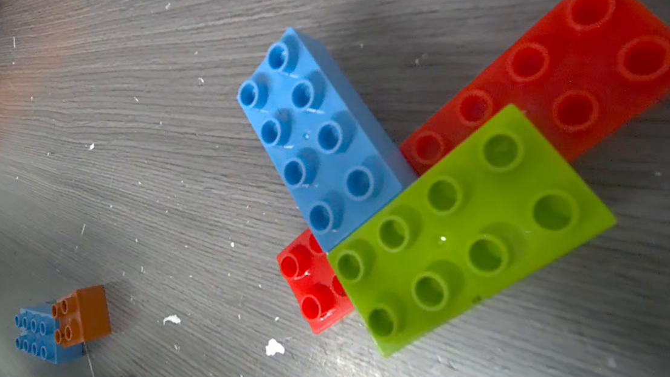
### If someone pokes the right side of the lime brick seen at (501, 208) from the camera's perspective, does it slide closer or farther with respect to the blue brick seen at (343, 168)?
closer

### If a scanner read the photo column by column starting from the left, which would it reach first: the blue brick seen at (343, 168) or the lime brick seen at (501, 208)?
the blue brick

